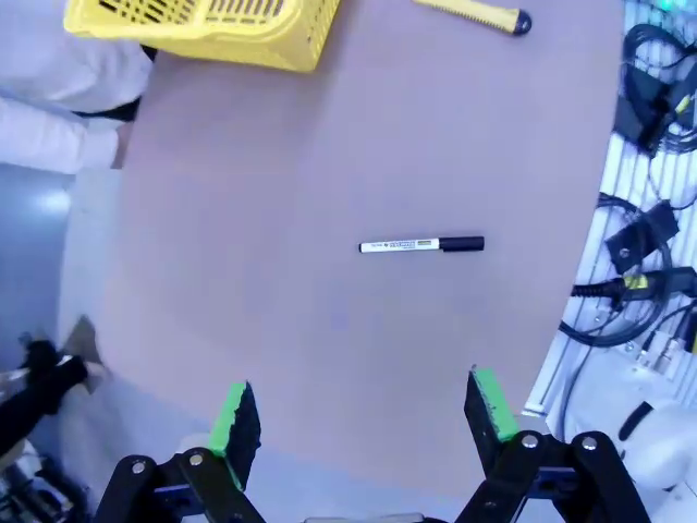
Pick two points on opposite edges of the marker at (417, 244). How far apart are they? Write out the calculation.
Real span ≈ 13.7 cm
Edges: (359, 245), (484, 243)
Apparent span = sqrt((484 - 359)^2 + (245 - 243)^2) = 125 px
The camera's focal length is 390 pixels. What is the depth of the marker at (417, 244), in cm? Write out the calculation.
Distance from the camera = focal length * real span / apparent span = 390 * 13.7 / 125 = 42.7 cm
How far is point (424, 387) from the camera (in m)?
0.452
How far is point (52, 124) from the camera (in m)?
0.392
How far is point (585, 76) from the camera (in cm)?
37.0
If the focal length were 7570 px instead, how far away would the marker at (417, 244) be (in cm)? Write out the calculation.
Distance from the camera = focal length * real span / apparent span = 7570 * 13.7 / 125 = 829.7 cm
